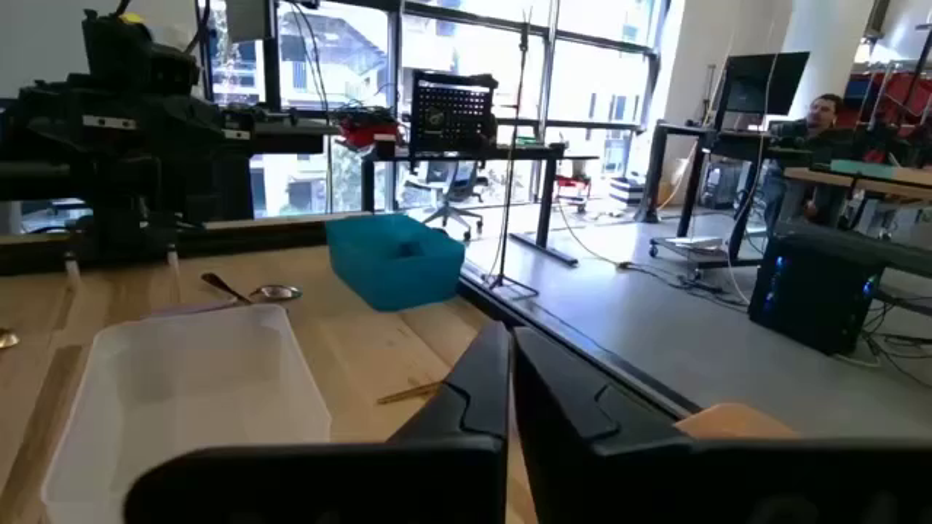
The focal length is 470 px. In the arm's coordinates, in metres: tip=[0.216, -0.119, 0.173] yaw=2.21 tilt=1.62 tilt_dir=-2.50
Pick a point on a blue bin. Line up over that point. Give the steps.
Blue bin: pixel (396, 283)
Spot straight below the gripper: below the image
Offset right in the image: about -0.090 m
Offset up in the image: about 0.408 m
Image right, in the arm's axes = (cos(yaw), sin(yaw)) = (cos(2.21), sin(2.21)) = (-0.597, 0.803)
Image up, in the arm's axes = (-sin(yaw), cos(yaw)) = (-0.803, -0.597)
Move = offset right * image right + offset up * image up = -0.090 * (-0.597, 0.803) + 0.408 * (-0.803, -0.597) = (-0.274, -0.316) m
Target = tip + move = (0.216, -0.119) + (-0.274, -0.316) = (-0.058, -0.435) m
Length of the move = sqrt((-0.274)^2 + (-0.316)^2) = 0.418 m
Lined up to begin with (within 0.02 m)? 0.418 >= 0.02, so no
